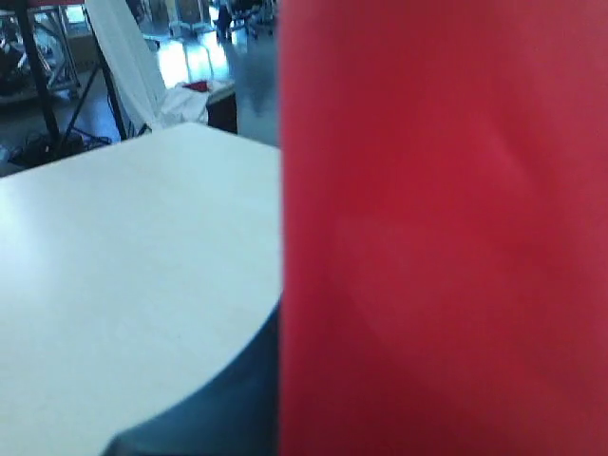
### So how far away from us is pixel column 259, row 260 in this picture, in centimetres? A rough figure will do. Format: JSON
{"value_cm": 43}

### Ranking pixel column 71, row 310 and pixel column 99, row 236 by distance from the camera, which comes out farther? Format: JSON
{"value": "pixel column 99, row 236"}

### What's the camera depth reading for pixel column 123, row 408, in centimetres? A rough figure will do. Format: JSON
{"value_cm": 30}

### Guess how far pixel column 134, row 329 is from the lens. (Unit: centimetres) A rough figure will do. Format: JSON
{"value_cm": 36}

